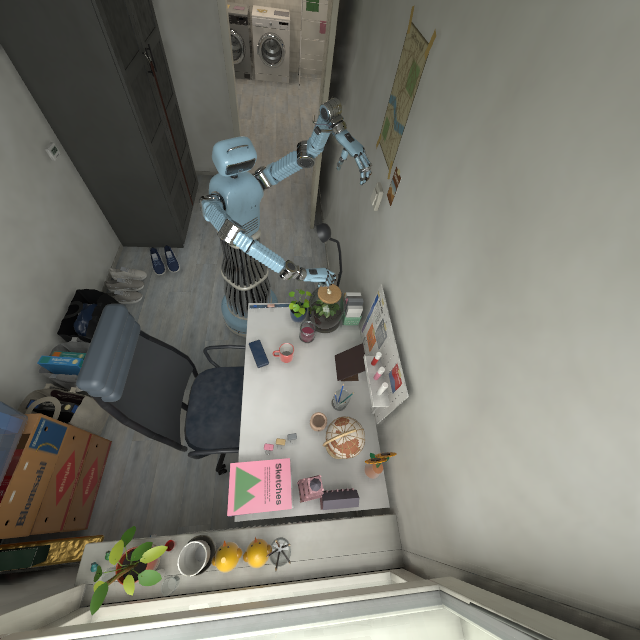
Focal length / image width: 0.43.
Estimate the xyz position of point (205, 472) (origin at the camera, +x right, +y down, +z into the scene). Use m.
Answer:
(-0.761, 1.014, 1.964)

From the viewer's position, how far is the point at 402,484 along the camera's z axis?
48.21 inches

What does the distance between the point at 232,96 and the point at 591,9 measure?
11.061ft

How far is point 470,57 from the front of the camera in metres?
0.774

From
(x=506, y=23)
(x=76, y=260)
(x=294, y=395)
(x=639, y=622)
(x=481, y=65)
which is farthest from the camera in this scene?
(x=76, y=260)

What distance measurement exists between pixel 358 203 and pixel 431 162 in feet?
3.099

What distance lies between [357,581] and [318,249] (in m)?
2.725

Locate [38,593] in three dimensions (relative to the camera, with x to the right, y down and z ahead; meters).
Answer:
(-0.958, 0.931, 1.006)

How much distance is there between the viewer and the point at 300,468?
135.6cm

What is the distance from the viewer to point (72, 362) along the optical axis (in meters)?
1.849

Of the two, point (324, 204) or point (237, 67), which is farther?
point (237, 67)

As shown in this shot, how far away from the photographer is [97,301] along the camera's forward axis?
220.0cm

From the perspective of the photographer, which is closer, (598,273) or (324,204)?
(598,273)

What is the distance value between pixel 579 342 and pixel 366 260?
129.1 cm

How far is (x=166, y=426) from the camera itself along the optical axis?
1423 mm

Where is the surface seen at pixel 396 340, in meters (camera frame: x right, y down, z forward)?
(0.331, 0.089, 1.279)

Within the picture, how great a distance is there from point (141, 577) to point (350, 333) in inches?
53.03

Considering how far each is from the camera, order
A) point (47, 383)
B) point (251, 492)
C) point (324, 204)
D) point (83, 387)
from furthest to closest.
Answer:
1. point (324, 204)
2. point (47, 383)
3. point (251, 492)
4. point (83, 387)

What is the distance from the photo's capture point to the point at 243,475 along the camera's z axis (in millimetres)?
1249

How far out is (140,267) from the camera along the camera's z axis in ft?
9.221

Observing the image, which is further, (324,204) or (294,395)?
(324,204)

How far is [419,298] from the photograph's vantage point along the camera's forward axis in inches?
41.94

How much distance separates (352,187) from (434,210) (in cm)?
122.5
